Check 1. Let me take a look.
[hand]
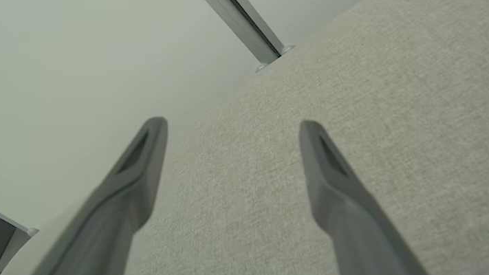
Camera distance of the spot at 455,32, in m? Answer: 0.235
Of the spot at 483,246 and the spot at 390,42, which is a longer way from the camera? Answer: spot at 390,42
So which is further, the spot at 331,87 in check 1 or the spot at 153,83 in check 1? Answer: spot at 153,83 in check 1
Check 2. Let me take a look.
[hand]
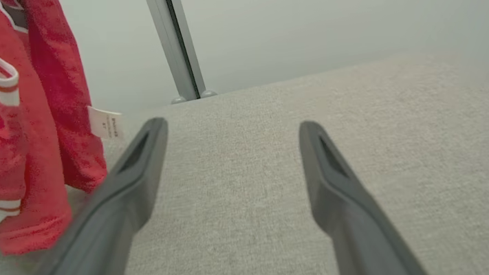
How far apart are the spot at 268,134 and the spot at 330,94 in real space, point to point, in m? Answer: 0.102
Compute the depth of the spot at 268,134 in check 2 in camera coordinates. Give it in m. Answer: 0.329
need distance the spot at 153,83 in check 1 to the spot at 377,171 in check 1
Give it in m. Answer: 0.642
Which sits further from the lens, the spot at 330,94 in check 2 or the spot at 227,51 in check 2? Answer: spot at 227,51 in check 2
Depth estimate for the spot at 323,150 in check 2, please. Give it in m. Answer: 0.095
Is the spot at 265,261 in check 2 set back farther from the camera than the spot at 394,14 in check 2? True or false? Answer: False.
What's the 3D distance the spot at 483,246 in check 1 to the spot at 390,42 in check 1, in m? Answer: 0.180
